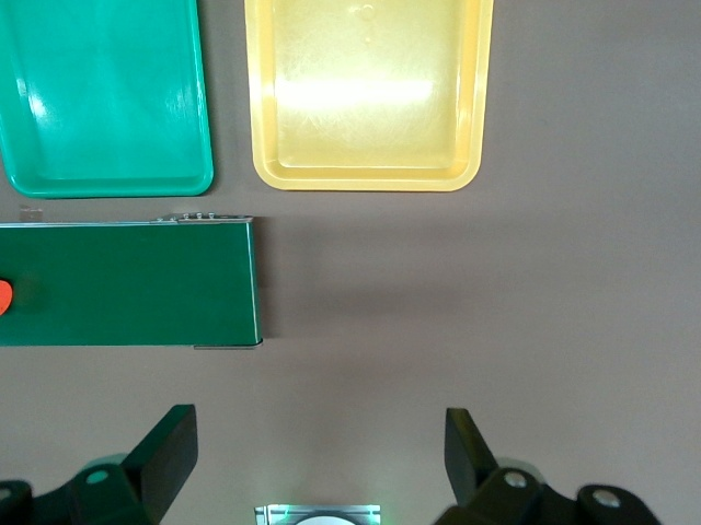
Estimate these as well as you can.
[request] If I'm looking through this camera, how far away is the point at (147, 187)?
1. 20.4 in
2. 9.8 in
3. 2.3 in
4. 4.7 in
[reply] 1
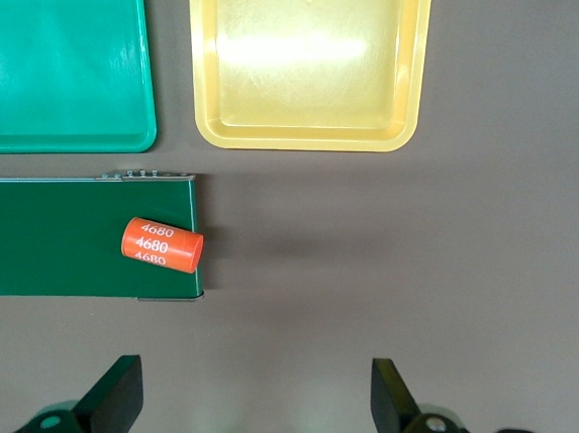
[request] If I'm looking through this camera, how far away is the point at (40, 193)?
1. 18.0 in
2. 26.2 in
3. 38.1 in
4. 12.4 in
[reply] 1
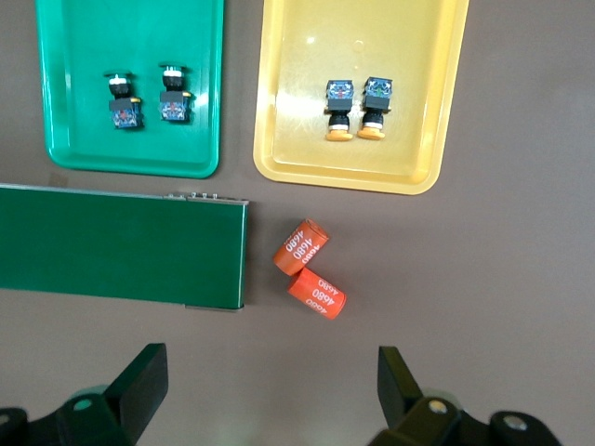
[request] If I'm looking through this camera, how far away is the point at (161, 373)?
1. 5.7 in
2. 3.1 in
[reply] 1
